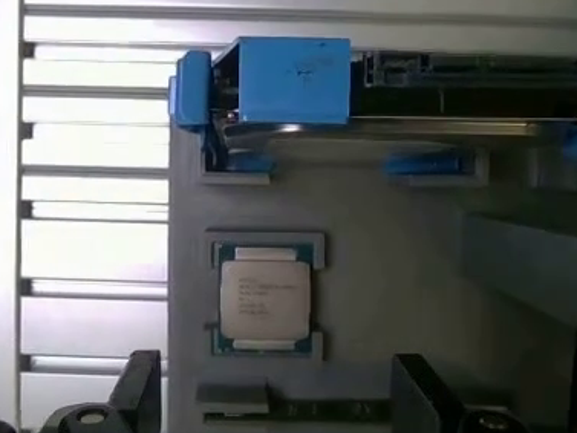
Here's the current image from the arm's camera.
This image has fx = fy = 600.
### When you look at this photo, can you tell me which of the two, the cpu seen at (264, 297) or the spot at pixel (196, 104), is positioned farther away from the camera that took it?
the cpu seen at (264, 297)

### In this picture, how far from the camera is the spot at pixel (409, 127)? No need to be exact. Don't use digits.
fifteen centimetres

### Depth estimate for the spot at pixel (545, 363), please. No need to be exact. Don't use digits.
thirty-one centimetres

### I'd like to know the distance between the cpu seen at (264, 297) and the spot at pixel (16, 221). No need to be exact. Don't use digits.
thirteen centimetres

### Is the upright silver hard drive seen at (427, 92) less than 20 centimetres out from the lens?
yes

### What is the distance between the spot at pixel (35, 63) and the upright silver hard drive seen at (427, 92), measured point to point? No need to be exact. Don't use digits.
twenty-two centimetres

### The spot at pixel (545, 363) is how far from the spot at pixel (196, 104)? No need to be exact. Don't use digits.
twenty-five centimetres

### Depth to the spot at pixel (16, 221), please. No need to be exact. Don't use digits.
twenty-nine centimetres

